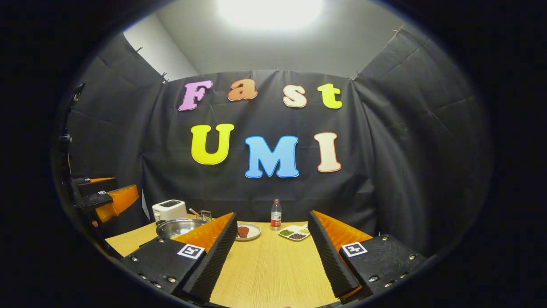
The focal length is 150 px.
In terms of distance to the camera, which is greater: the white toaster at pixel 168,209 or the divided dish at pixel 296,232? divided dish
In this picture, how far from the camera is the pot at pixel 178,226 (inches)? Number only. 17.7
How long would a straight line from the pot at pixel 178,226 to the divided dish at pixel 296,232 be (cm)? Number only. 59.6
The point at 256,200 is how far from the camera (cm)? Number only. 88.2
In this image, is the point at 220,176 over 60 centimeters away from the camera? yes
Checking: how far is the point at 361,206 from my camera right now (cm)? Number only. 77.5
